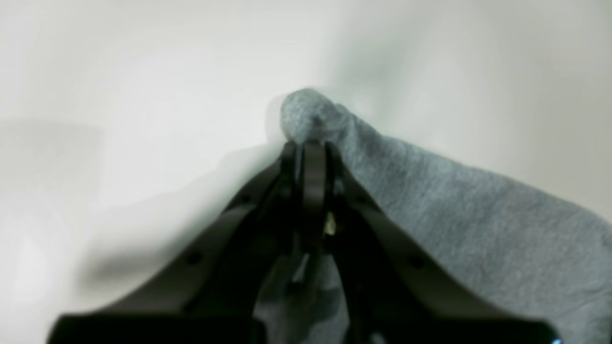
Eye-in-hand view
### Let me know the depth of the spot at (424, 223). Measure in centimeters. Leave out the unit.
14.3

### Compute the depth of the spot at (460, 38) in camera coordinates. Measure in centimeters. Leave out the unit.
15.2

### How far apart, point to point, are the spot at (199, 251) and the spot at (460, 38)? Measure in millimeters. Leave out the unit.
176

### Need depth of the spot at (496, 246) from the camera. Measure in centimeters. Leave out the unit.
16.0

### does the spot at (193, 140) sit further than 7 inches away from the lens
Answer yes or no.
No.

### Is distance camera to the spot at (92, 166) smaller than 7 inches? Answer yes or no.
Yes.

